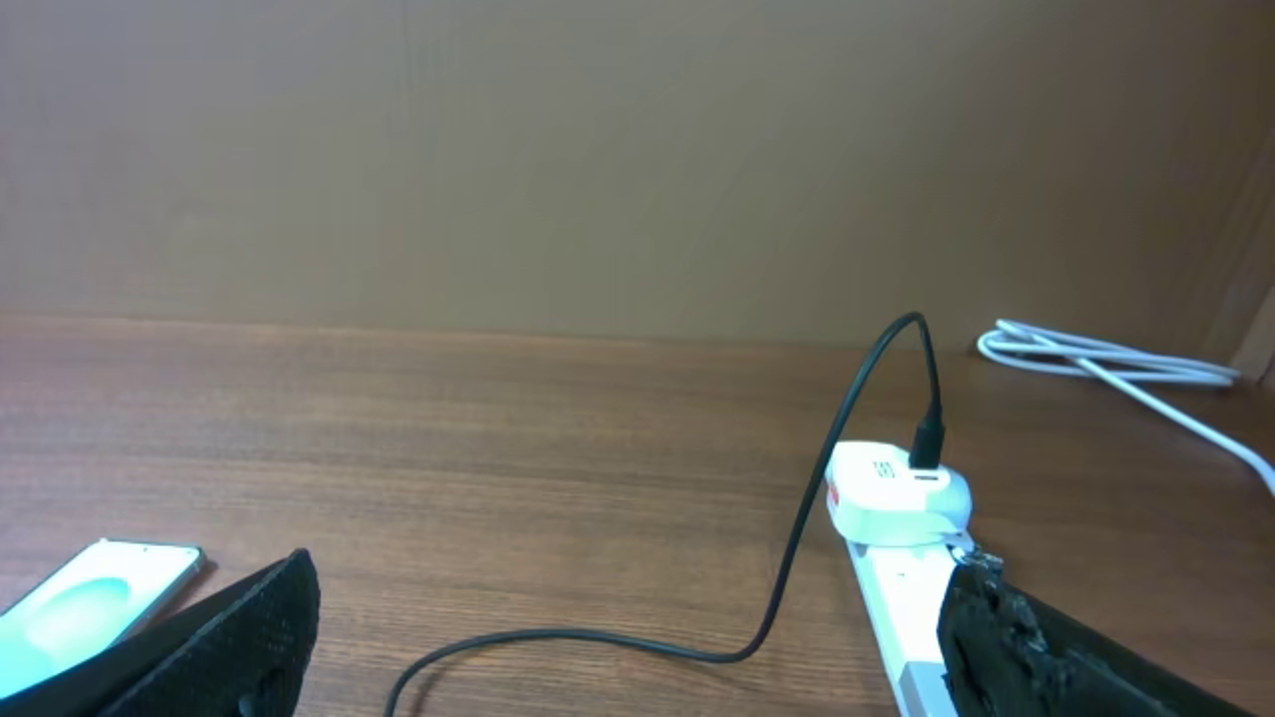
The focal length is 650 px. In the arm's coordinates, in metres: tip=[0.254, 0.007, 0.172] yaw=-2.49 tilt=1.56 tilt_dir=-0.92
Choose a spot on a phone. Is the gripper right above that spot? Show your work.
Phone: at (108, 590)
Going straight down, the gripper lands: below the image
Error right in the image: about -0.260 m
Error up in the image: about 0.167 m
Image right, in the arm's axes = (cos(yaw), sin(yaw)) = (cos(-2.49), sin(-2.49)) = (-0.795, -0.606)
Image up, in the arm's axes = (-sin(yaw), cos(yaw)) = (0.606, -0.795)
Move = error right * image right + error up * image up = -0.260 * (-0.795, -0.606) + 0.167 * (0.606, -0.795) = (0.308, 0.025) m
Target = tip + move = (0.254, 0.007) + (0.308, 0.025) = (0.562, 0.032) m
Length of the move = sqrt(0.308^2 + 0.025^2) = 0.309 m
Lined up (within 0.02 m)? 0.309 >= 0.02, so no
